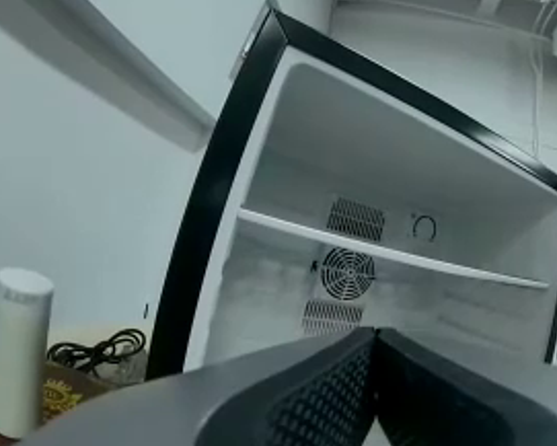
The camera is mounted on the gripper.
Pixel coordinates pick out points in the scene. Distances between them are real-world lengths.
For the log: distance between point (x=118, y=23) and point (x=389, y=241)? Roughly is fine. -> 88 cm
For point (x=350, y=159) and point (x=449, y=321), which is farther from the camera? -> Point (x=449, y=321)
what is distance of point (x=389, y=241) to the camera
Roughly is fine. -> 44 cm
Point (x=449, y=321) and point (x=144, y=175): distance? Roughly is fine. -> 112 cm
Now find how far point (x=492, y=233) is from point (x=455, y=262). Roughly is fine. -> 8 cm
